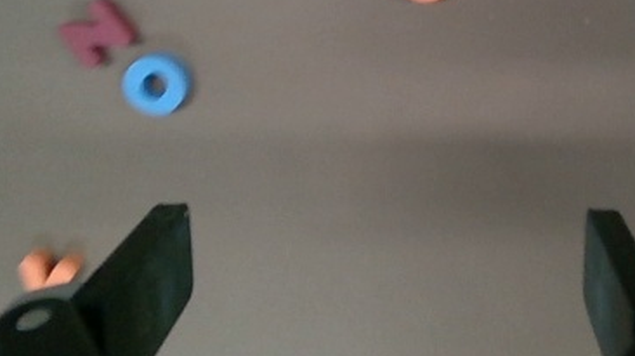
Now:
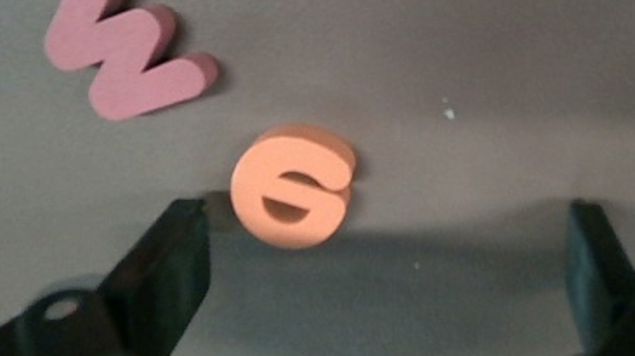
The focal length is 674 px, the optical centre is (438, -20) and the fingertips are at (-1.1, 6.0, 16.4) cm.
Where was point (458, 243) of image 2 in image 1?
[517, 1]
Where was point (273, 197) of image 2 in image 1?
out of view
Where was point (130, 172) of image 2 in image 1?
out of view
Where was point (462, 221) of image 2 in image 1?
out of view
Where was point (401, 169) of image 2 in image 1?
out of view
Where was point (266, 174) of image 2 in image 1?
out of view
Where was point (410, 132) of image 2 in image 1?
out of view
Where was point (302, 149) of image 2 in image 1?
out of view
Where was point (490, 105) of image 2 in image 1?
out of view
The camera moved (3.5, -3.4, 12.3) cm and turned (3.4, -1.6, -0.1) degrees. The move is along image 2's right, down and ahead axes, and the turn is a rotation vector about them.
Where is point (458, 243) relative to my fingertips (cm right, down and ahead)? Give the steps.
In image 1: (517, 1)
Lens distortion: small
Corrected for the turn = (517, 1) rotated by (-3.4, 1.6, 0.1) degrees = (536, 41)
Parallax in y = 41 - 243 = -202 px
Pixels from centre = 41 - (-20) = 61 px
Depth = (focal length × move down - pixels from centre × move ahead) / parallax = (674 × (-3.4) - 61 × 12.3) / (-202) = (-2291.6 - 750.3) / (-202) = -3041.9 / (-202) = 15.1 cm
Right of the camera = (x - centre x) × depth / focal length = (458 - 438) × 15.1 / 674 = 0.4 cm
Down from the camera = (y - centre y) × depth / focal length = (243 - (-20)) × 15.1 / 674 = 5.9 cm
From the fingertips = (right, down, depth) - fingertips = (0.4, 5.9, 15.1) - (-1.1, 6.0, 16.4) = (1.5, -0.1, -1.3) cm
Between the fingers? yes
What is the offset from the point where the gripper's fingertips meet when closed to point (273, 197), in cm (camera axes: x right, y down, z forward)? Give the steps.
In image 1: out of view, so can't triangulate
Depth ≈ 14.5 cm
Right of the camera = (x - centre x) × depth / focal length = (273 - 438) × 14.5 / 674 = -3.5 cm
Down from the camera = (y - centre y) × depth / focal length = (197 - (-20)) × 14.5 / 674 = 4.7 cm
From the fingertips = (right, down, depth) - fingertips = (-3.5, 4.7, 14.5) - (-1.1, 6.0, 16.4) = (-2.4, -1.3, -1.9) cm
Between the fingers? maybe
